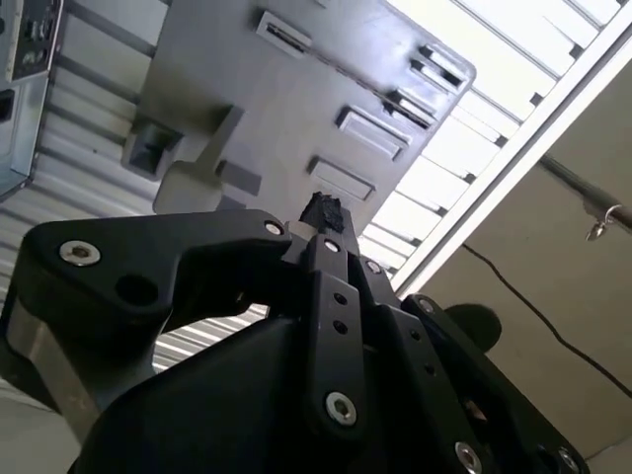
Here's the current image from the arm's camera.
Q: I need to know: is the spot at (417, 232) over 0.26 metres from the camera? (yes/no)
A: yes
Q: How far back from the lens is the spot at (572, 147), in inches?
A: roughly 46.3 inches
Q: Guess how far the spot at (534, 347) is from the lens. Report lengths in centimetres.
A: roughly 170.9 centimetres
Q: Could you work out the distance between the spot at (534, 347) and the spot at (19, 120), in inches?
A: roughly 76.4 inches
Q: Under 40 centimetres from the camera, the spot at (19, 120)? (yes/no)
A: yes
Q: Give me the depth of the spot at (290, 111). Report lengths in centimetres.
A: roughly 30.7 centimetres
